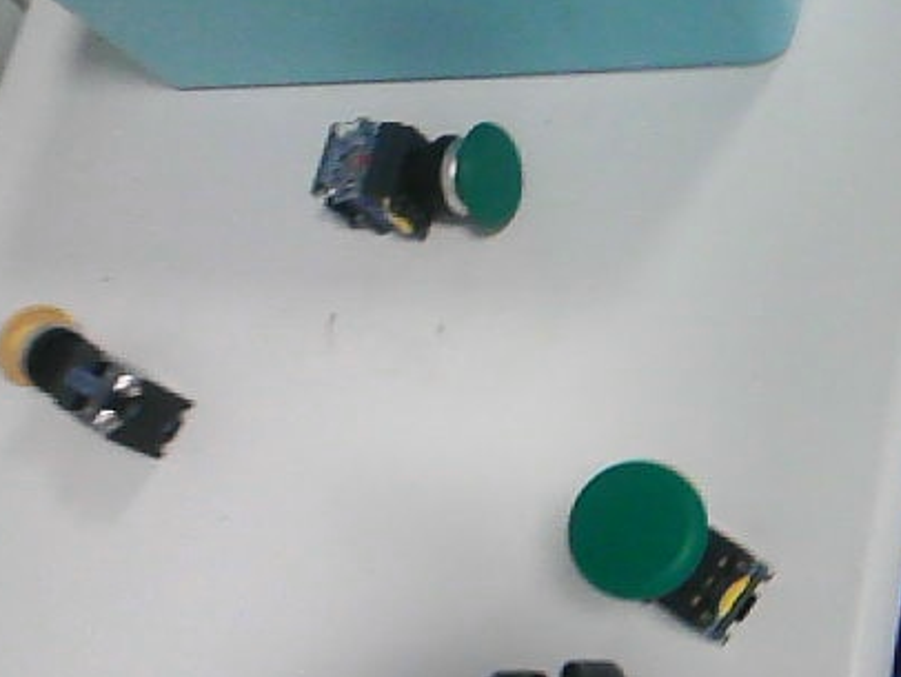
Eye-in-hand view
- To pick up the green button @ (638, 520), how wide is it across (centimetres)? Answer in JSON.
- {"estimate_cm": 3.7}
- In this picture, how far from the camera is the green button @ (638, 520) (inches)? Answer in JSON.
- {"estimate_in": 11.0}
